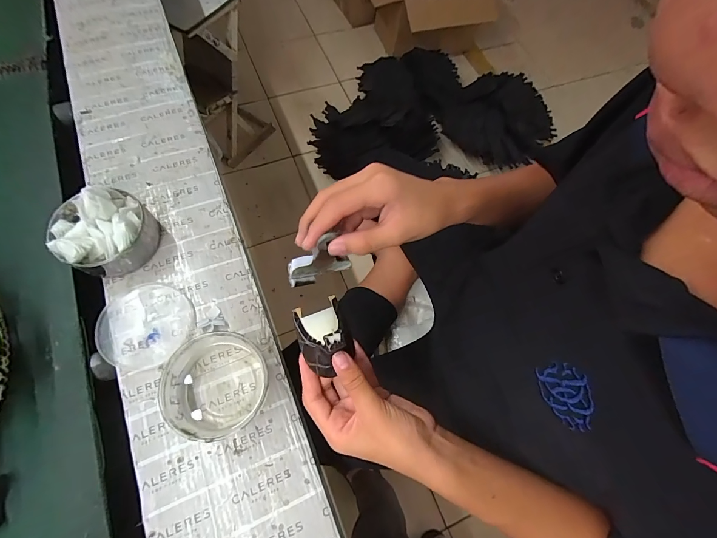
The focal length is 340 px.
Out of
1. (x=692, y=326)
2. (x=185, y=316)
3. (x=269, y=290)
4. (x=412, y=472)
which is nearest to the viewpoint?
(x=692, y=326)

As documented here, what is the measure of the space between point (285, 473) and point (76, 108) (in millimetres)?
699

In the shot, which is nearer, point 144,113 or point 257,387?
point 257,387

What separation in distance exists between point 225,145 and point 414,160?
883 millimetres

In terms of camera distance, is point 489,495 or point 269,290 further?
point 269,290

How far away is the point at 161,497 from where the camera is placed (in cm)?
39.1

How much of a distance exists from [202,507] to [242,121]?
151.9 cm

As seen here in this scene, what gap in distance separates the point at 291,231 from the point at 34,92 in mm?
939

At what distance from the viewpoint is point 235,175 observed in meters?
1.566

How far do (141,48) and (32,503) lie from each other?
764 millimetres

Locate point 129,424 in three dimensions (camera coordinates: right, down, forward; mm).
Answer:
(-283, 192, 418)

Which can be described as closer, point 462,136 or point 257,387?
point 257,387

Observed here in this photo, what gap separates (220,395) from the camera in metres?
0.429

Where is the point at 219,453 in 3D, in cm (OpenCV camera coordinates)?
(-16.9, 22.5, 41.2)

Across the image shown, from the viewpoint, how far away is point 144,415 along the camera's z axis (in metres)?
0.423

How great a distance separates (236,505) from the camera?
393 millimetres

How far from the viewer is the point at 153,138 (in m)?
0.584

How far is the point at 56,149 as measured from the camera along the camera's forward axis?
0.593 metres

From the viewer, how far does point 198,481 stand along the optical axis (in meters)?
0.400

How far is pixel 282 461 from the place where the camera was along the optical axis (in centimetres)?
41.3

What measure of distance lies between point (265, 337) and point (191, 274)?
14.6 centimetres

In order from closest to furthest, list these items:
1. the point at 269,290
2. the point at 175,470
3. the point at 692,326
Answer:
the point at 692,326 < the point at 175,470 < the point at 269,290

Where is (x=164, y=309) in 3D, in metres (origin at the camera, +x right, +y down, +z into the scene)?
(-0.271, 0.056, 0.472)
